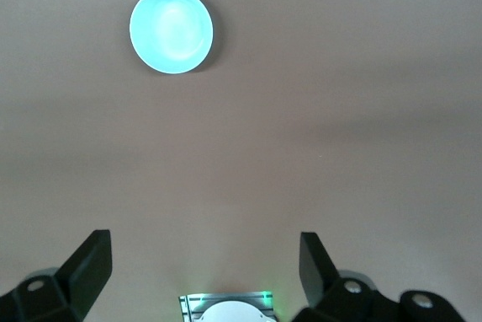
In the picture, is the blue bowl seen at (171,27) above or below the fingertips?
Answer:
above
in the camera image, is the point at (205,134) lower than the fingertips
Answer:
no
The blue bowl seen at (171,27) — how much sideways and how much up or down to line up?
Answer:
left 77 millimetres / up 163 millimetres
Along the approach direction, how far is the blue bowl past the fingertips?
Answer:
approximately 359 millimetres
